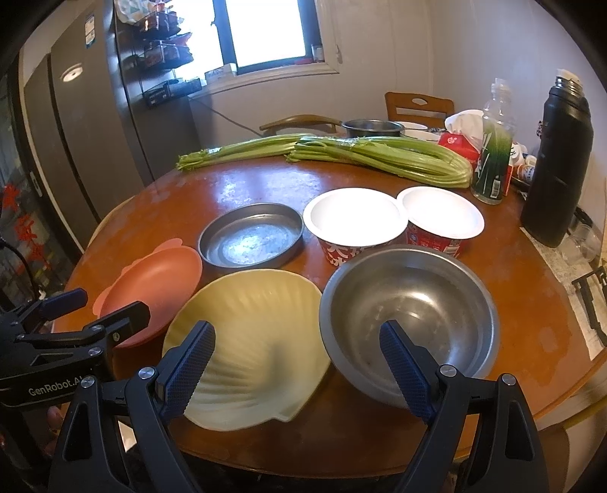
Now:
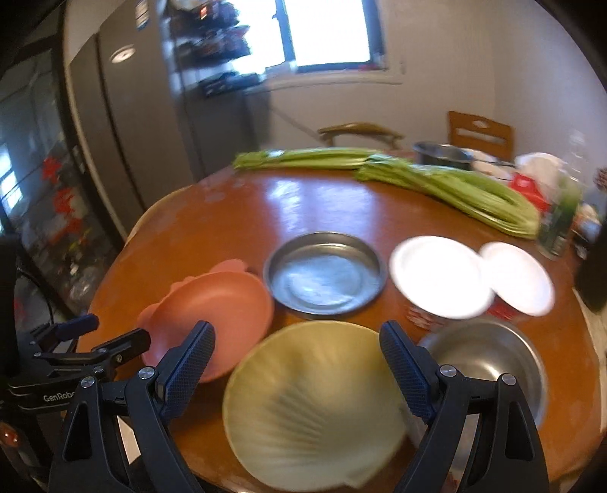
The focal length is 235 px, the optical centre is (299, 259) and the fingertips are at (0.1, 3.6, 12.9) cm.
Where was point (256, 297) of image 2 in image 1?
[190, 263]
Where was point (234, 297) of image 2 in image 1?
[172, 268]
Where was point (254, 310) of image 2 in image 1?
[188, 274]
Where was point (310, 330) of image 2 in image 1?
[234, 280]
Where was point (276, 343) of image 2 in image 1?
[204, 295]
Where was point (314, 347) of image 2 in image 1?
[240, 294]
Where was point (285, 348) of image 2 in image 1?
[212, 298]
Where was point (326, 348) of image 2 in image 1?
[251, 294]
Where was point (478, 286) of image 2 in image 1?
[394, 220]
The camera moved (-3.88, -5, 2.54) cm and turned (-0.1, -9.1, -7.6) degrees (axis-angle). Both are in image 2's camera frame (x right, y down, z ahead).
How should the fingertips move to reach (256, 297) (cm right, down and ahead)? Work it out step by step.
In image 1: (190, 263)
Lens distortion: small
Corrected for the turn = (190, 263) rotated by (0.1, 9.1, 7.6) degrees = (233, 251)
Parallax in y = 251 − 297 = -46 px
Pixels from centre = 251 − 259 = -8 px
Depth = (focal length × move down − pixels from centre × move ahead) / parallax = (235 × (-5) − (-8) × 2.54) / (-46) = (-1175 − (-20.32)) / (-46) = -1154.68 / (-46) = 25.1 cm
Right of the camera ≈ -4.7 cm
Down from the camera ≈ 4.2 cm
From the fingertips = (right, down, depth) − fingertips = (-4.7, 4.2, 25.1) − (0.1, 3.6, 12.9) = (-4.8, 0.6, 12.2) cm
Between the fingers? no
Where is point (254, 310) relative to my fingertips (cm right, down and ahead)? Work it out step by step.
In image 1: (188, 274)
Lens distortion: small
Corrected for the turn = (188, 274) rotated by (0.1, 9.1, 7.6) degrees = (230, 261)
Parallax in y = 261 − 310 = -49 px
Pixels from centre = 261 − 259 = 2 px
Depth = (focal length × move down − pixels from centre × move ahead) / parallax = (235 × (-5) − 2 × 2.54) / (-49) = (-1175 − 5.08) / (-49) = -1180.08 / (-49) = 24.1 cm
Right of the camera ≈ -4.8 cm
Down from the camera ≈ 5.5 cm
From the fingertips = (right, down, depth) − fingertips = (-4.8, 5.5, 24.1) − (0.1, 3.6, 12.9) = (-4.9, 1.9, 11.2) cm
Between the fingers? no
